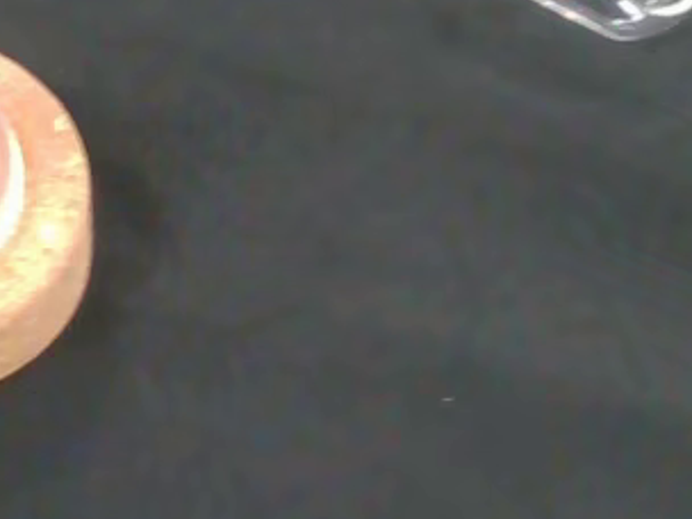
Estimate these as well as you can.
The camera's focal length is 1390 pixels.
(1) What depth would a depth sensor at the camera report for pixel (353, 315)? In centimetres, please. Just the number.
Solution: 33.1
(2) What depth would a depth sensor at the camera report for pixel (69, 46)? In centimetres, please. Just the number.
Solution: 35.2
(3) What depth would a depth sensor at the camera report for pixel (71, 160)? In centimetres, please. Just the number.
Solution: 30.4
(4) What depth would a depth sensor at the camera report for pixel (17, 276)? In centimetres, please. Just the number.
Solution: 28.8
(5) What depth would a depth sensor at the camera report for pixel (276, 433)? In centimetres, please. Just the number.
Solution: 31.4
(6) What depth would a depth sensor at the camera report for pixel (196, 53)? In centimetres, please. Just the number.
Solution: 35.8
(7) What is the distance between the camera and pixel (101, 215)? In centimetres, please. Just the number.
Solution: 33.2
